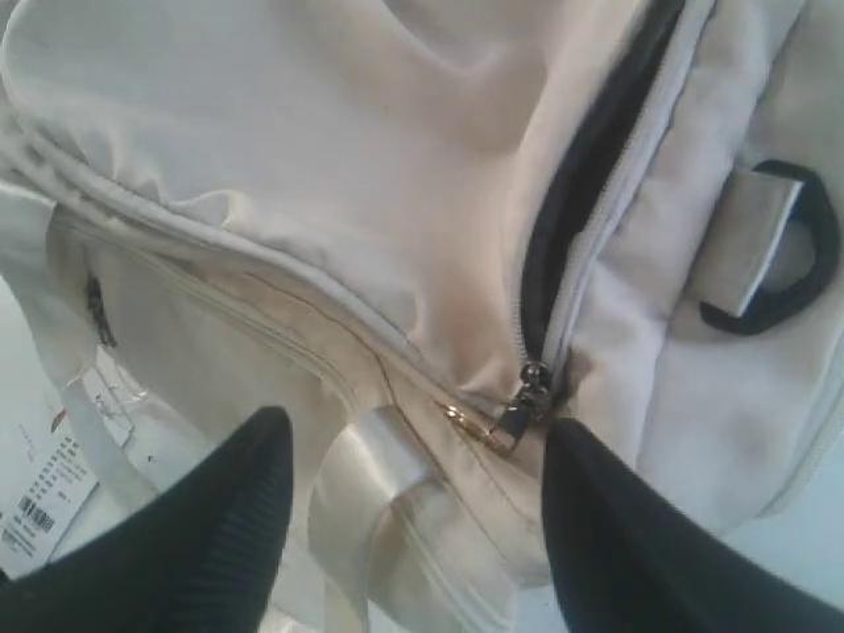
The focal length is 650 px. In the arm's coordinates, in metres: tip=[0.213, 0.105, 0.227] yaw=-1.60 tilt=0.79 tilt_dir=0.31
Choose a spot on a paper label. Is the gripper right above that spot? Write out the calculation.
Paper label: pixel (40, 507)
Spot straight below the gripper: (556, 516)
Error right in the image ≈ -0.317 m
Error up in the image ≈ 0.007 m
Image right, in the arm's axes = (cos(yaw), sin(yaw)) = (cos(-1.60), sin(-1.60)) = (-0.029, -1.000)
Image up, in the arm's axes = (-sin(yaw), cos(yaw)) = (1.000, -0.029)
Move = error right × image right + error up × image up = -0.317 × (-0.029, -1.000) + 0.007 × (1.000, -0.029) = (0.016, 0.317) m
New position = tip + move = (0.213, 0.105) + (0.016, 0.317) = (0.229, 0.422) m
Distance to move = √(0.016² + 0.317²) = 0.317 m
Lined up (within 0.02 m)? 0.317 ≥ 0.02, so no
